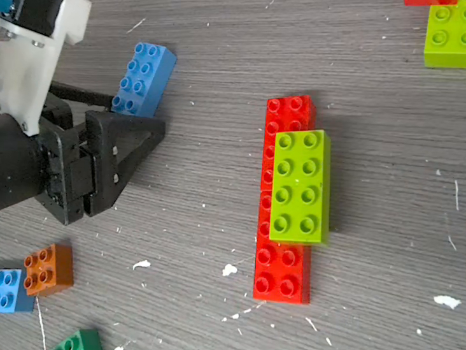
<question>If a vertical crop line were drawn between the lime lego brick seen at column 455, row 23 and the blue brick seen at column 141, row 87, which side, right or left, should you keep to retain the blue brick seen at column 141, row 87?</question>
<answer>left</answer>
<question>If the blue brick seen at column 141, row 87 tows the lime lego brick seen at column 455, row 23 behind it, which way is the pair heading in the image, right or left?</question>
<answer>left</answer>
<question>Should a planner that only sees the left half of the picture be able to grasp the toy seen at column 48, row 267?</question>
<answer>yes</answer>
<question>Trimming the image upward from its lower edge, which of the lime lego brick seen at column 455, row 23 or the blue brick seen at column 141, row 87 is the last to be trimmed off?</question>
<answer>the lime lego brick</answer>
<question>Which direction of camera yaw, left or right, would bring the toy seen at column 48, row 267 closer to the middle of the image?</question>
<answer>left</answer>
